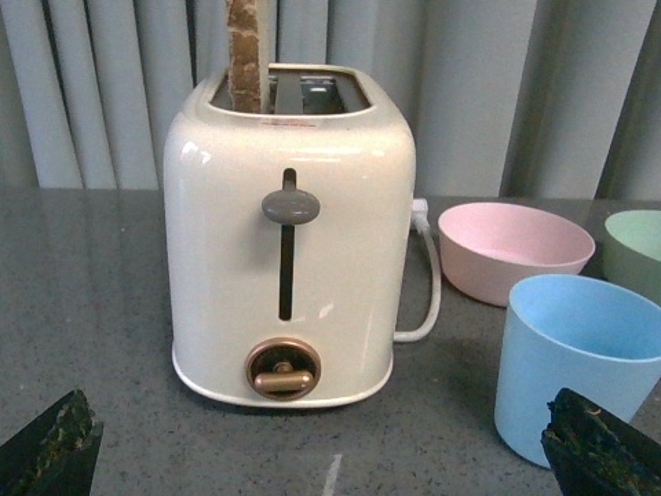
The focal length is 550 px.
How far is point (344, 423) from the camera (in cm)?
31.5
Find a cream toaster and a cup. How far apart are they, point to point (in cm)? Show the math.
Cream toaster: pixel (288, 199), depth ~ 22.8 cm
Cup: pixel (583, 335), depth ~ 30.5 cm
Offset across the image ~ 18.0 cm
Depth offset = 30.5 - 22.8 = 7.7 cm
Total distance = sqrt(offset across the image**2 + depth offset**2) = sqrt(18.0**2 + 7.7**2) = 19.6 cm
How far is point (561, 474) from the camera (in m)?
0.095
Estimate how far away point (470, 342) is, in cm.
38.7
